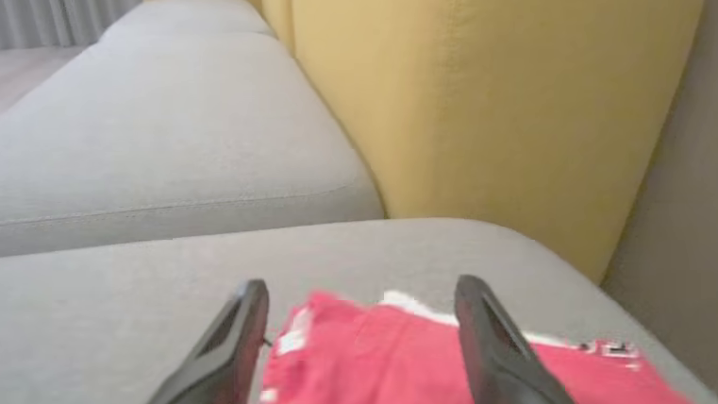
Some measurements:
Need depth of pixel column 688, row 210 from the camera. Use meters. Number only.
0.551
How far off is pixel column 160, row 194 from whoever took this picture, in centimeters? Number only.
51.3
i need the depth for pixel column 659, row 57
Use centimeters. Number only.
50.0
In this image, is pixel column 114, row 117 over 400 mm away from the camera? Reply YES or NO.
YES
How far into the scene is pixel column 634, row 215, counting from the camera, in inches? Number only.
24.4
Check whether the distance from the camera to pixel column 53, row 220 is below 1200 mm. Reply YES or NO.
YES
